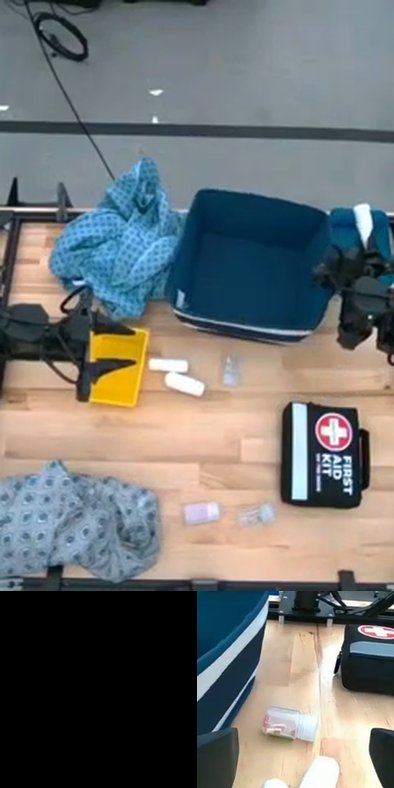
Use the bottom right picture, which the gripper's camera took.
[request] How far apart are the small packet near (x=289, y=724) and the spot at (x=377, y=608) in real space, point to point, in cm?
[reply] 43.1 cm
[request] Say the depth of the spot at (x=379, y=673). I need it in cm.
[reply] 40.4 cm
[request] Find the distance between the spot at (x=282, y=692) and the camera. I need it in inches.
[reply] 16.4 in
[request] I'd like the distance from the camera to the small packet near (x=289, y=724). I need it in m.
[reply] 0.328 m
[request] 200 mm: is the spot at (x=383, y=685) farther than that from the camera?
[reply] yes
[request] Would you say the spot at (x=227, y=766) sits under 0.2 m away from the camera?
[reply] yes
